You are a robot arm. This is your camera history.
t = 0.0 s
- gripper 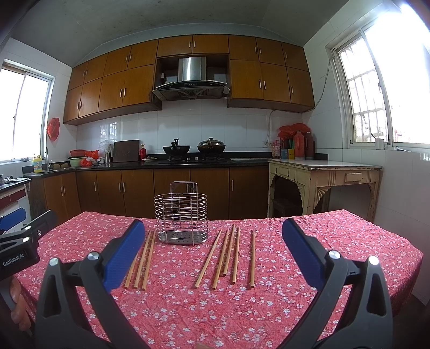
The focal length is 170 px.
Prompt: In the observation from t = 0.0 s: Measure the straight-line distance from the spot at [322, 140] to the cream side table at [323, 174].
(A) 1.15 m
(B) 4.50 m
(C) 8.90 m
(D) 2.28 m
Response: A

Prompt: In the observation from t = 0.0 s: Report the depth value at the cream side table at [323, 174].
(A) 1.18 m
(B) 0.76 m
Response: B

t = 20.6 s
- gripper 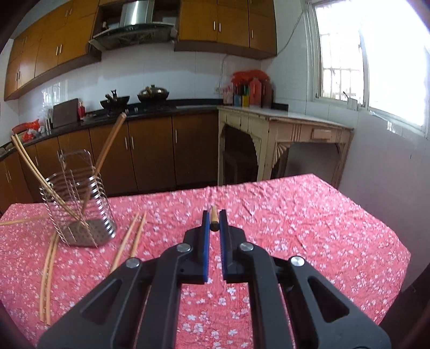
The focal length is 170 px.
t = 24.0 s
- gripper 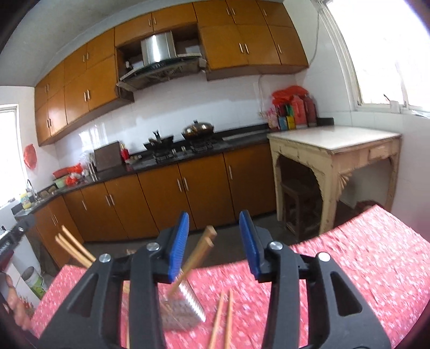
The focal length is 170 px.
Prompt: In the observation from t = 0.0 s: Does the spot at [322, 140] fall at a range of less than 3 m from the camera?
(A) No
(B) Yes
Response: B

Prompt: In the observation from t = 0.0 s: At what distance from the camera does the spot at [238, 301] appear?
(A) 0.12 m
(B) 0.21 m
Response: B

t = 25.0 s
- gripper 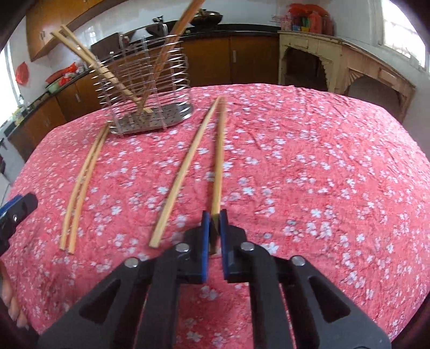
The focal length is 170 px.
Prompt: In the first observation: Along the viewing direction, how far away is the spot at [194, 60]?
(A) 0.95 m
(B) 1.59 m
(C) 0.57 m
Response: B

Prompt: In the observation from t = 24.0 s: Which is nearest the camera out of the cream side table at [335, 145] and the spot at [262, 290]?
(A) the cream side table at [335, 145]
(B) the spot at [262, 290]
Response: B

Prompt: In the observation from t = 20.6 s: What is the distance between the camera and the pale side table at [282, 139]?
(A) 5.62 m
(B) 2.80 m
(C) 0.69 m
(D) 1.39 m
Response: C

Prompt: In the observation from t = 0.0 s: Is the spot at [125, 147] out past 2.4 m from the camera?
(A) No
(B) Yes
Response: A

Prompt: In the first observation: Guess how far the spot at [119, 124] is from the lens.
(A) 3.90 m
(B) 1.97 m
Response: B

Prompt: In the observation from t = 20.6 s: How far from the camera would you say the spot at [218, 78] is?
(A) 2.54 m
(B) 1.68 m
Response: B

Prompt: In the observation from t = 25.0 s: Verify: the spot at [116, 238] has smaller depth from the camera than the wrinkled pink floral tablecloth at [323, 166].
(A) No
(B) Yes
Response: B

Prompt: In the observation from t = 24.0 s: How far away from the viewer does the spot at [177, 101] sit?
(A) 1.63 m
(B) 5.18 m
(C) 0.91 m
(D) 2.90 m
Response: A

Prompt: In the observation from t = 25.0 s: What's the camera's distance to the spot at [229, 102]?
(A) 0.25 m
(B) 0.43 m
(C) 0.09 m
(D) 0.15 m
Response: A

